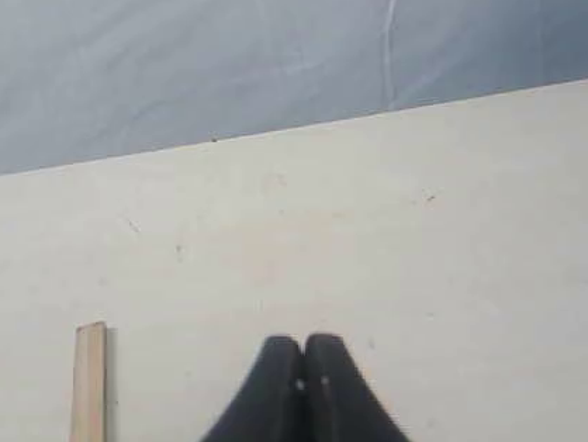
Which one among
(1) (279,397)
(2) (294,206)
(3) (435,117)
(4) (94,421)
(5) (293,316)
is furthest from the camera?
(3) (435,117)

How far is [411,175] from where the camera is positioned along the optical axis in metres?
0.59

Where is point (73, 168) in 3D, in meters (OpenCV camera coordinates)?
(-0.220, -0.053, 0.700)

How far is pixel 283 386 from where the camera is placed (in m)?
0.10

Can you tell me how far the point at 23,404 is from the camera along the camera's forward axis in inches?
16.24

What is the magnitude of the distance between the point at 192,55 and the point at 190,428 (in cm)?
55.4

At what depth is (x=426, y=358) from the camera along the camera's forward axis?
39.8cm

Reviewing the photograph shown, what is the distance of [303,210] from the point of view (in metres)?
0.56

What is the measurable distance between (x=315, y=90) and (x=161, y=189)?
0.31m

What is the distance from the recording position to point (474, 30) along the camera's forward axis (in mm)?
838

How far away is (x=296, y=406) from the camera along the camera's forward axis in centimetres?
9.3

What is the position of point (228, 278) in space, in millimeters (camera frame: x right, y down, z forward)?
(-46, 40, 493)

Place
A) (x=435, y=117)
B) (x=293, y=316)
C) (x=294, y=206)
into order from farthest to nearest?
1. (x=435, y=117)
2. (x=294, y=206)
3. (x=293, y=316)

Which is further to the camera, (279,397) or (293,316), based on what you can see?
(293,316)

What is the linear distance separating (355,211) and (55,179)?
31.3 centimetres

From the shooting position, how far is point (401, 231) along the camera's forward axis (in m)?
0.51

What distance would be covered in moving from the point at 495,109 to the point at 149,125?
0.43 metres

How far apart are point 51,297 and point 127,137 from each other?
1.344 feet

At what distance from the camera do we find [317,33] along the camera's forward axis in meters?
0.83

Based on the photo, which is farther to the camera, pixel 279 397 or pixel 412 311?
pixel 412 311

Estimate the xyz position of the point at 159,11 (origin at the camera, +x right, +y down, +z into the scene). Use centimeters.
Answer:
(-15.6, -24.3, 80.5)

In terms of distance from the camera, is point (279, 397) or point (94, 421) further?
point (94, 421)

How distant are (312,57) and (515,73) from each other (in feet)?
0.85
